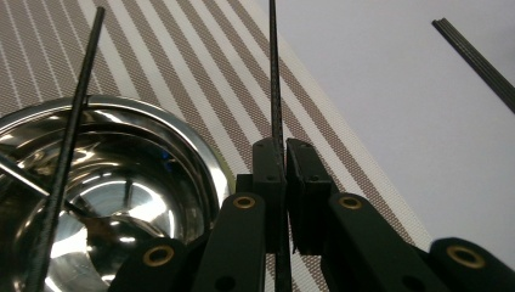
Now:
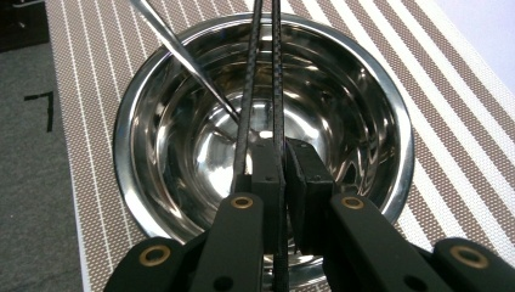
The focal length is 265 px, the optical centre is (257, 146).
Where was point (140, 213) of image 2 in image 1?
out of view
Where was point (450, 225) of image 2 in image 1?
[303, 278]
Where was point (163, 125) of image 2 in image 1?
out of view
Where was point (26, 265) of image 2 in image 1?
out of view
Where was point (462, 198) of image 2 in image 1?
hidden
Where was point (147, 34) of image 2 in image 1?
out of view
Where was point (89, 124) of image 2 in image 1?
out of view
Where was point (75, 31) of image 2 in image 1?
out of view
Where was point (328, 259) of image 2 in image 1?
on the gripper
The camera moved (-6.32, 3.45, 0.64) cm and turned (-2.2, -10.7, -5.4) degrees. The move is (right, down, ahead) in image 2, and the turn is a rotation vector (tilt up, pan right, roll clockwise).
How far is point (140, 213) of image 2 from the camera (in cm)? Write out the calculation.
Match in image 1: out of view, so can't triangulate
Depth ≈ 10.6 cm
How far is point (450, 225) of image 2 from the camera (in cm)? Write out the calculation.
Match in image 1: (303, 278)
Lens distortion: small
Corrected for the turn = (303, 278) rotated by (2.2, 10.7, 5.4) degrees = (342, 278)
Disparity in x = 342 - 450 = -108 px
Pixels from centre = 342 - 257 = 85 px
Depth = (focal length × move right - pixels from centre × move ahead) / disparity = (265 × (-6.32) - 85 × 0.64) / (-108) = (-1674.8 - 54.4) / (-108) = -1729.2 / (-108) = 16.0 cm
